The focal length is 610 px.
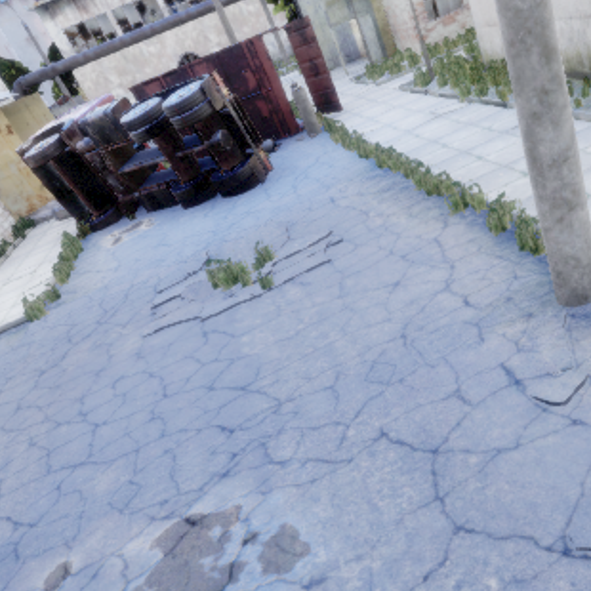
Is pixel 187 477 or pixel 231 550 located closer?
pixel 231 550

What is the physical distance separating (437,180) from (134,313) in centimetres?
621

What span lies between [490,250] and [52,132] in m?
17.5

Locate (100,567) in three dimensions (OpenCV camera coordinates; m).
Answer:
(-1.83, 2.59, 5.86)

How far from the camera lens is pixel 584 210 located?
5933mm

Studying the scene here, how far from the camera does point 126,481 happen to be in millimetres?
7081

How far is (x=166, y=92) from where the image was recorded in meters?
19.0

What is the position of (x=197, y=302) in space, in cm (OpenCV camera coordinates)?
(-165, 21, 1154)

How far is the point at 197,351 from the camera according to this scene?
960 cm

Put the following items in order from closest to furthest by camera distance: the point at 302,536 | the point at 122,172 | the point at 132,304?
the point at 302,536
the point at 132,304
the point at 122,172

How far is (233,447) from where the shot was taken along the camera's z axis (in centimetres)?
675

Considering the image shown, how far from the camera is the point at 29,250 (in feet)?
78.6

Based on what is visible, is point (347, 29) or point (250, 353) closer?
point (250, 353)

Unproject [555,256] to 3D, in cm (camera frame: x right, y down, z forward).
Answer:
(270, -42, 615)

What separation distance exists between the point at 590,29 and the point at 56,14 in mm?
52937

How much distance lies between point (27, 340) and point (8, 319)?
2625 millimetres

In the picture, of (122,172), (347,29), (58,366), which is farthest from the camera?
(347,29)

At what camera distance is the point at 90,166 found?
843 inches

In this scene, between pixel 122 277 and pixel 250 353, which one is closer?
pixel 250 353

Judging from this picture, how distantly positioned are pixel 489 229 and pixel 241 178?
1038 cm

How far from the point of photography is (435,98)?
1973 cm

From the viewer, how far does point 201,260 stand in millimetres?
13824

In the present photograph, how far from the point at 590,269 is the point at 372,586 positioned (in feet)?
13.2
